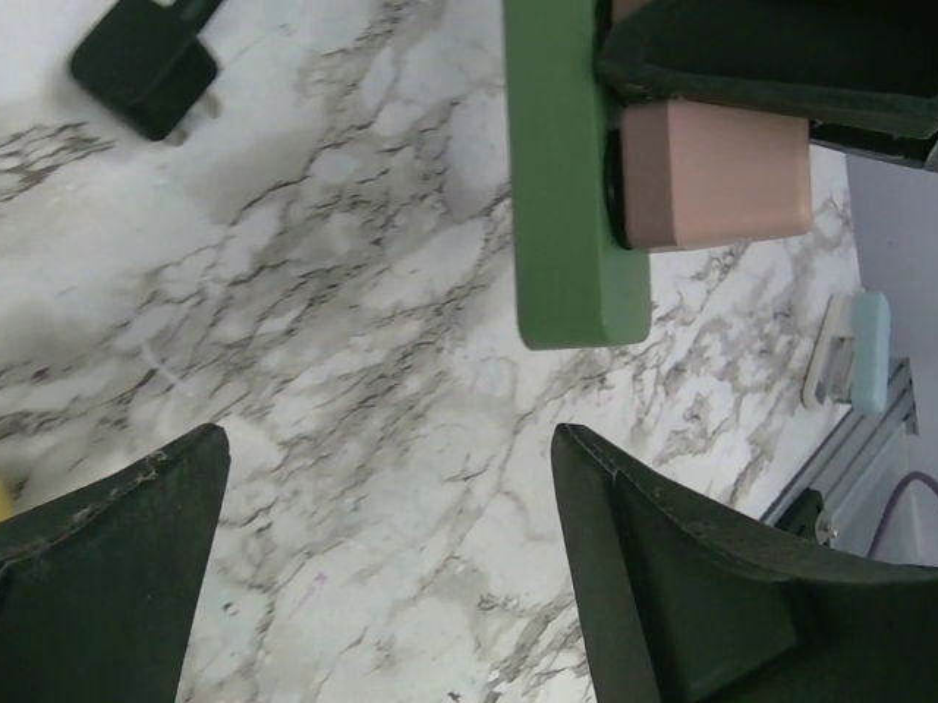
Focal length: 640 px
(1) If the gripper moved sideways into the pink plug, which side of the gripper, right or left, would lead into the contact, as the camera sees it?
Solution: right
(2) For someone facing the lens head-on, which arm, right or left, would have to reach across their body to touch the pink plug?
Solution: right
